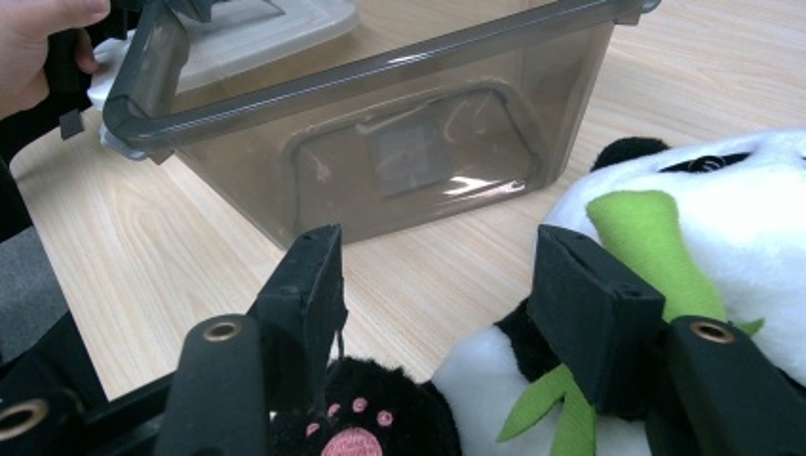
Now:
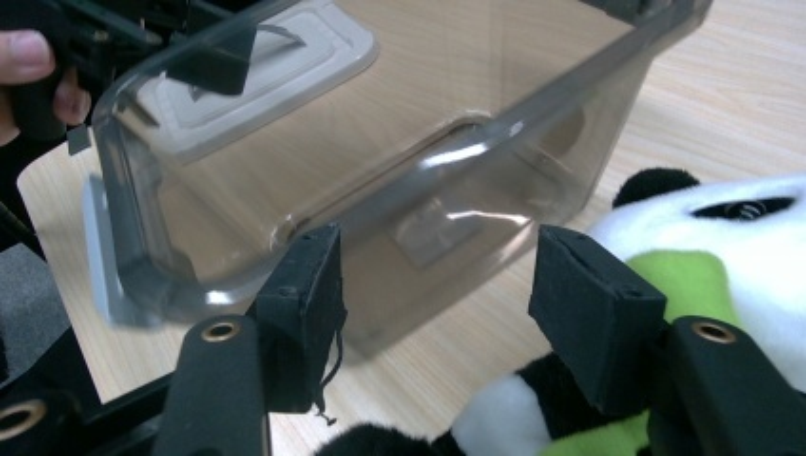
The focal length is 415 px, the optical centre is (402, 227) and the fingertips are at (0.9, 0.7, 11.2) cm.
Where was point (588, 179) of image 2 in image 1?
[559, 151]
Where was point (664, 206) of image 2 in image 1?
[634, 165]
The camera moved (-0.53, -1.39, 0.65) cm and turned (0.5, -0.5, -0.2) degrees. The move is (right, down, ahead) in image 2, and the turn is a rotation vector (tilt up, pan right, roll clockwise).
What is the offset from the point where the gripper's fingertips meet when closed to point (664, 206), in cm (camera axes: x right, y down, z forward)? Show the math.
In image 1: (634, 165)
Lens distortion: small
Corrected for the turn = (634, 165) rotated by (-0.5, 0.5, 0.2) degrees = (639, 169)
Parallax in y = 169 − 206 = -37 px
Pixels from centre = 169 − 227 = -58 px
Depth = (focal length × move down − pixels from centre × move ahead) ÷ parallax = (415 × (-1.39) − (-58) × 0.65) ÷ (-37) = (-576.85 − (-37.7)) ÷ (-37) = -539.15 ÷ (-37) = 14.6 cm
Right of the camera = (x − centre x) × depth ÷ focal length = (664 − 402) × 14.6 ÷ 415 = 9.2 cm
Down from the camera = (y − centre y) × depth ÷ focal length = (206 − 227) × 14.6 ÷ 415 = -0.7 cm
From the fingertips = (right, down, depth) − fingertips = (9.2, -0.7, 14.6) − (0.9, 0.7, 11.2) = (8.3, -1.4, 3.4) cm
Between the fingers? no
